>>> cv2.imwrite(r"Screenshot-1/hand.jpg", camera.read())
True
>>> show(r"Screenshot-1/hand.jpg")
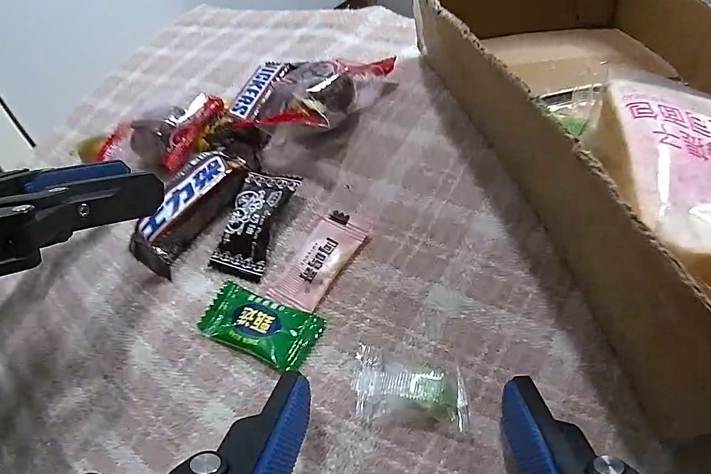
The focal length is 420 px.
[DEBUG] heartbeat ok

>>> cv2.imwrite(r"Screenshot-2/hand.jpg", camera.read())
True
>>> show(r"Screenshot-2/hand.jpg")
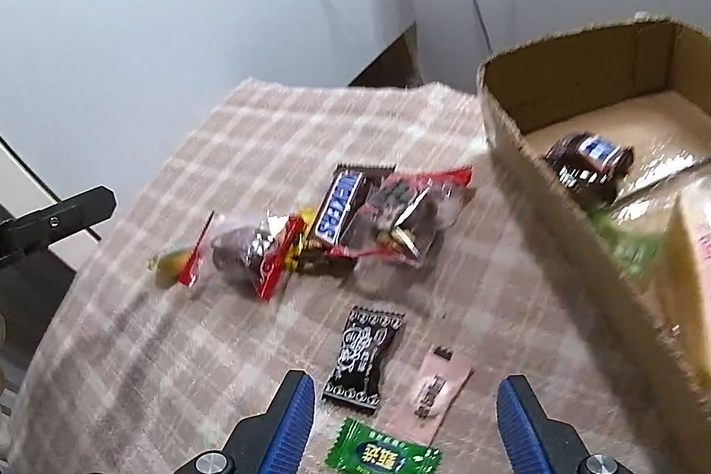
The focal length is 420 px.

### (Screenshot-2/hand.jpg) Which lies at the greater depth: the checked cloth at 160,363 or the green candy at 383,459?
checked cloth

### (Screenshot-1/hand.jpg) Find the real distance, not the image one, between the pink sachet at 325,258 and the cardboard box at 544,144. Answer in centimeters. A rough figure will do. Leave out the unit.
9

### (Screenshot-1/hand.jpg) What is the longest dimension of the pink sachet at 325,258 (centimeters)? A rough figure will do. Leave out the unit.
4

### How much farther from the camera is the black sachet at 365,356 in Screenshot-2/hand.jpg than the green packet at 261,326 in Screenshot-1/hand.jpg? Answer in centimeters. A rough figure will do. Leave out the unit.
4

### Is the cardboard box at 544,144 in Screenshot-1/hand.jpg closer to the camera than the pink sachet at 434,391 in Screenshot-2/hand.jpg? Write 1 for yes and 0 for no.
1

